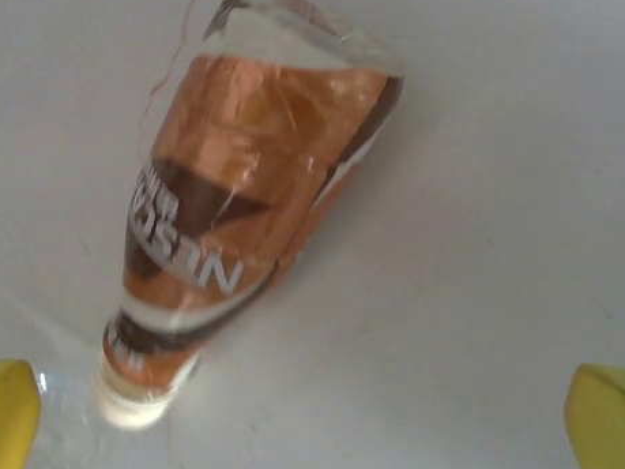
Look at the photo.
How far apart sideways are the gripper tips and the orange-brown bottle at (287, 93), and in what direction in metres?
left: 0.004 metres

how far in front of the tool tip is the orange-brown bottle at (287, 93), along the approach
(in metres)
approx. 0.054 metres

